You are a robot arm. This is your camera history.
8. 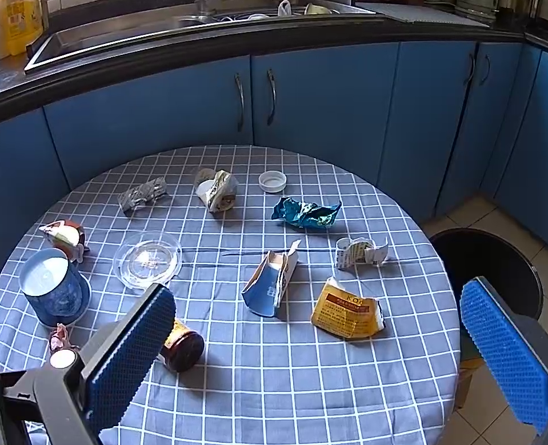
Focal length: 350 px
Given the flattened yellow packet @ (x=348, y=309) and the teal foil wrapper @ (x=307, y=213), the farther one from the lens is the teal foil wrapper.
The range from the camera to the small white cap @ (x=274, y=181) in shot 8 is 52.0 centimetres.
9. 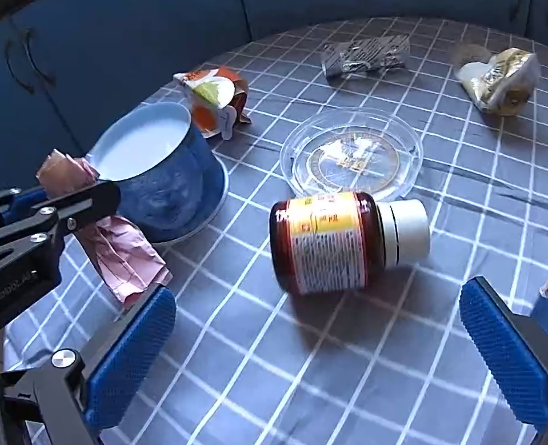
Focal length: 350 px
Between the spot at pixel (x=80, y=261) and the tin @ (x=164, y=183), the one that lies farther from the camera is the spot at pixel (x=80, y=261).
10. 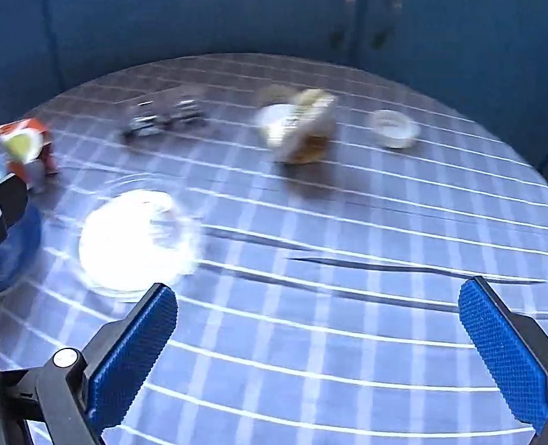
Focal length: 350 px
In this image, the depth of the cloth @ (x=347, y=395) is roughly 15.3 centimetres.
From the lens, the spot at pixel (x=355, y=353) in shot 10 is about 16.7 centimetres away.
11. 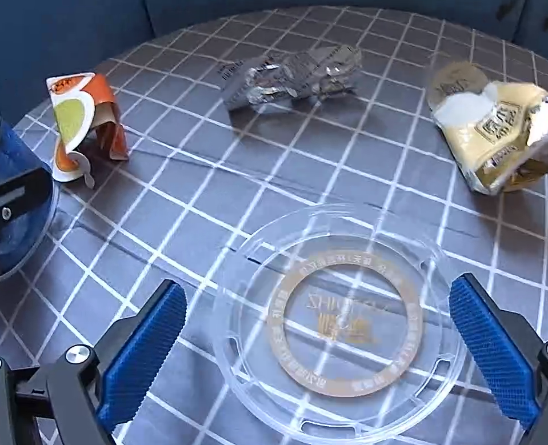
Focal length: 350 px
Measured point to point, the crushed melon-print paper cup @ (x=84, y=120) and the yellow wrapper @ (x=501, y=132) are 19.5 centimetres apart.
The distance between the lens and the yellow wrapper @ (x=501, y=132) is 13.2 centimetres.
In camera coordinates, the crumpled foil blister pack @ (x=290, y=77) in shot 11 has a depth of 16.4 centimetres.
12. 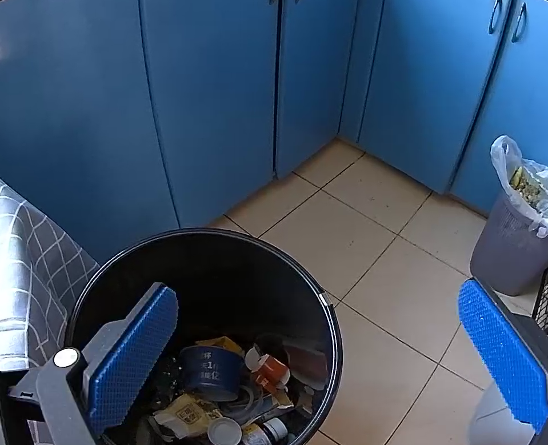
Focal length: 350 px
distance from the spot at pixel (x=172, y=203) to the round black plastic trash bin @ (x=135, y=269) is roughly 54.3 centimetres
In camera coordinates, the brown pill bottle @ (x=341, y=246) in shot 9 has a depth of 14.0 centimetres.
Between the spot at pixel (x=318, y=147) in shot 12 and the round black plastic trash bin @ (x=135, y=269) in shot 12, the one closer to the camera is the round black plastic trash bin @ (x=135, y=269) in shot 12.
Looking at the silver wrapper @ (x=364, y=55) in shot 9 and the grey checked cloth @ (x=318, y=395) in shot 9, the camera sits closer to the grey checked cloth.
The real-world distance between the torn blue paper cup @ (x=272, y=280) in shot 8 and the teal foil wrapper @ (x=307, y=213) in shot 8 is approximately 11.0 centimetres.
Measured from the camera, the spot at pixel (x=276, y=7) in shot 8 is 90.4 centimetres away.
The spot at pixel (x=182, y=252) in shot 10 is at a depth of 20.1 centimetres.
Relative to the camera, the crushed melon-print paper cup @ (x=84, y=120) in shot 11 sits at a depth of 14.4 centimetres.
